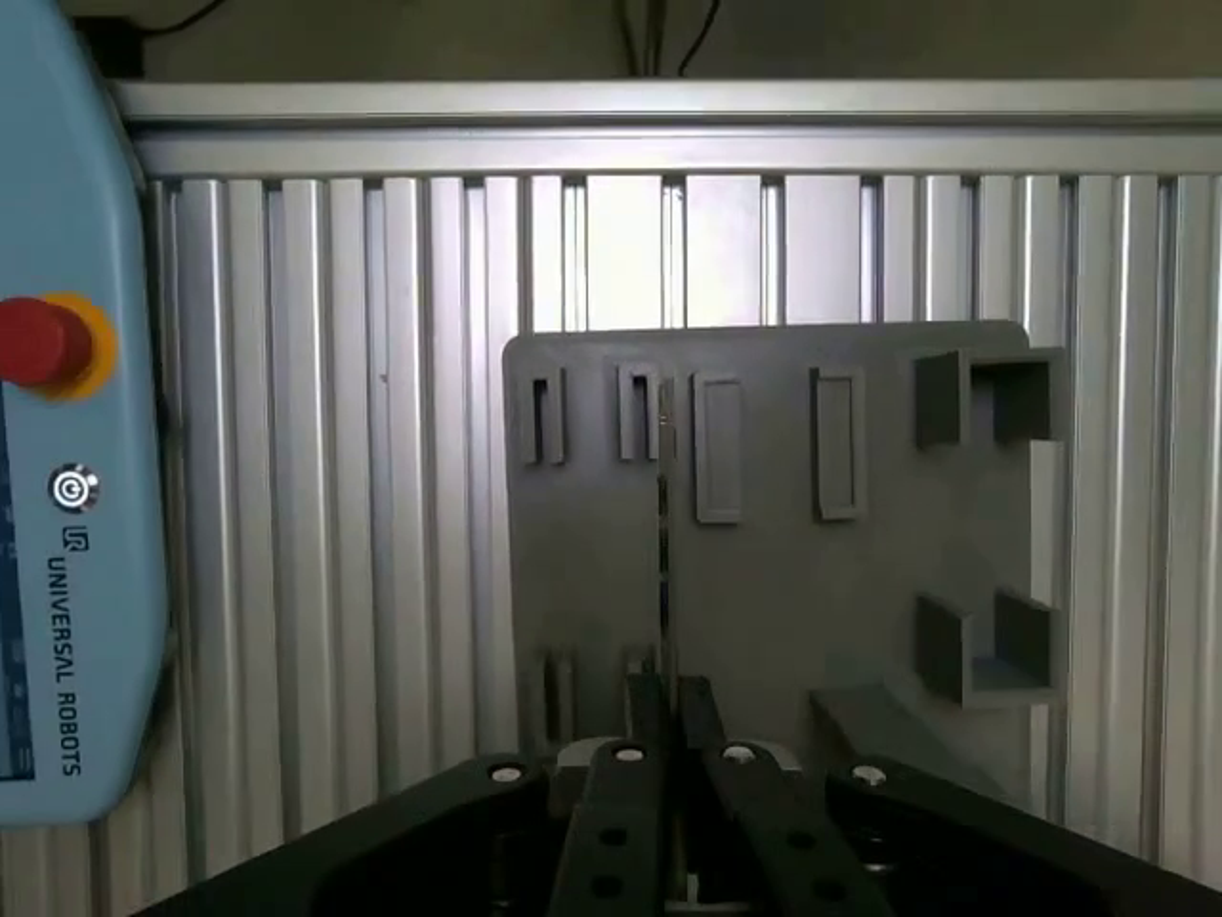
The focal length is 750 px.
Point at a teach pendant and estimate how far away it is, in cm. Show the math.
Location: (56, 478)
Edge pixels: (91, 62), (91, 820)
Apparent span = 820 - 62 = 758 px
Actual span: about 27.2 cm
Distance = focal length * actual span / apparent span = 750 * 27.2 / 758 = 26.9 cm
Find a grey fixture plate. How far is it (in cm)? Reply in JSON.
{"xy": [802, 595], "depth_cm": 29.7}
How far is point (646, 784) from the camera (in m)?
0.100
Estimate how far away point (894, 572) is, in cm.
29.7
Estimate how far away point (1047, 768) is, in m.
0.310
